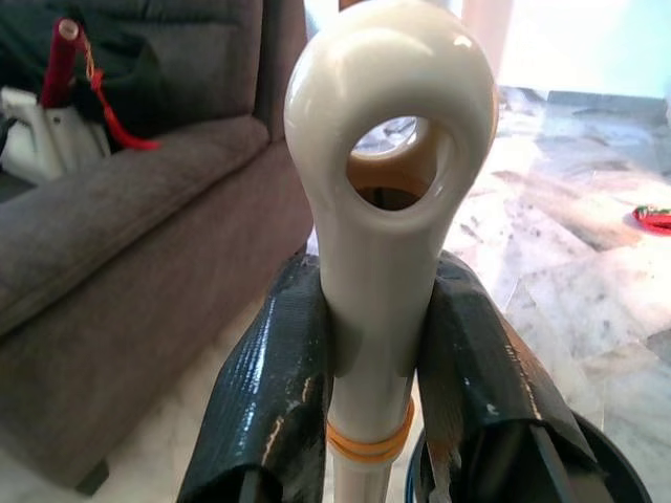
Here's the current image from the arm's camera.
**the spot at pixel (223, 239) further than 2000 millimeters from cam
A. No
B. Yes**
A. No

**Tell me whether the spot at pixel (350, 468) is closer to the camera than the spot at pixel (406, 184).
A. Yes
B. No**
B. No

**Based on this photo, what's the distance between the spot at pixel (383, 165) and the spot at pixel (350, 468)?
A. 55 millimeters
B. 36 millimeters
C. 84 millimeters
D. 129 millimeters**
C. 84 millimeters

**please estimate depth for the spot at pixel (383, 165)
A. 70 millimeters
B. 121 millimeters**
A. 70 millimeters

